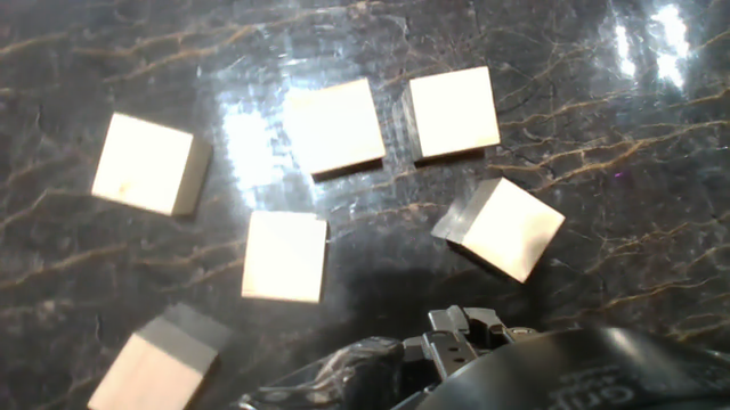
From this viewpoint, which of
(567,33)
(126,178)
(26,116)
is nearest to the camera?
(126,178)

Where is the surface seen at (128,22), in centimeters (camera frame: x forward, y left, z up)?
(35.4, 16.6, 12.7)

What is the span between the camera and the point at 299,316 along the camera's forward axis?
0.365 metres

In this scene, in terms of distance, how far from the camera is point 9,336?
0.348 m

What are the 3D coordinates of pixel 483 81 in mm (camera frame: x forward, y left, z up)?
(325, -69, 80)

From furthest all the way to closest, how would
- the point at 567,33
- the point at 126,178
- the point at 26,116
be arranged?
the point at 567,33
the point at 26,116
the point at 126,178

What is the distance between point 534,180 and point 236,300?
230 millimetres

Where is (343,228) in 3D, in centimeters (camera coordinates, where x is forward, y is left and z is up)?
(36.8, 2.0, -1.4)

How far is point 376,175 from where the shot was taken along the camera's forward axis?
0.369 m

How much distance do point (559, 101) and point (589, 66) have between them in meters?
0.034

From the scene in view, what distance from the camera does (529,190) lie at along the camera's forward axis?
1.242 ft

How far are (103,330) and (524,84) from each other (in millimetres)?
342

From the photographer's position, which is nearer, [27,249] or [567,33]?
[27,249]

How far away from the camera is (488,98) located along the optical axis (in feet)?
1.067

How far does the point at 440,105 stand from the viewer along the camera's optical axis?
0.322 m

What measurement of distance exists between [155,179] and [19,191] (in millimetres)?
116

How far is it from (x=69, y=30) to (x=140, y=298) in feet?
0.620

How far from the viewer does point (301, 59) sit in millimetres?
364

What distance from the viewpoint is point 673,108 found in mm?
387

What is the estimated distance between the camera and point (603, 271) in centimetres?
38.4

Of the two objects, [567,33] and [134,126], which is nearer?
[134,126]

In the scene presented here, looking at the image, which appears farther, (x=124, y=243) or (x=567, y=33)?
(x=567, y=33)

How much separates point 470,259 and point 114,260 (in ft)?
0.815
